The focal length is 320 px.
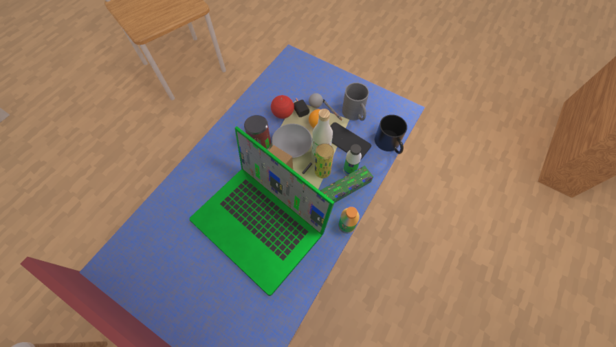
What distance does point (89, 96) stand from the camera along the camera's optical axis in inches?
80.09

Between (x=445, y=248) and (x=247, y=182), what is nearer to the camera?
(x=247, y=182)

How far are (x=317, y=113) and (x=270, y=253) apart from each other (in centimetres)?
47.7

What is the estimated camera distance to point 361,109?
1.094 m

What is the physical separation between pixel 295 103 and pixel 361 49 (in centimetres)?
133.5

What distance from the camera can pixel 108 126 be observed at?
1.932m

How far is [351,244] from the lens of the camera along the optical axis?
1.625m

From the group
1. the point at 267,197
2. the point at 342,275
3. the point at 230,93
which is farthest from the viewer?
the point at 230,93

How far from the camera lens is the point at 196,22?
2.347 meters

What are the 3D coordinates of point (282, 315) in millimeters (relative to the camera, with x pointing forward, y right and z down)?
(854, -67, 378)

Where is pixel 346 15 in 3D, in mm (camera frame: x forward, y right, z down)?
(2393, 290, -1178)

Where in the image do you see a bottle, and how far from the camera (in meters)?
(348, 219), 0.872 meters

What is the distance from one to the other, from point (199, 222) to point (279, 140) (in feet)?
1.201

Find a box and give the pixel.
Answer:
(348,184)

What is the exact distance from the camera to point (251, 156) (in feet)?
2.997

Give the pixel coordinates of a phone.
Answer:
(348, 139)

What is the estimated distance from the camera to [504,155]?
6.111 ft

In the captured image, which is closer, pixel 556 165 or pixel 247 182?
pixel 247 182

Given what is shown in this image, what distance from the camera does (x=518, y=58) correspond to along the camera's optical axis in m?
2.209

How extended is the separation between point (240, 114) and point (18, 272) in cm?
140.6
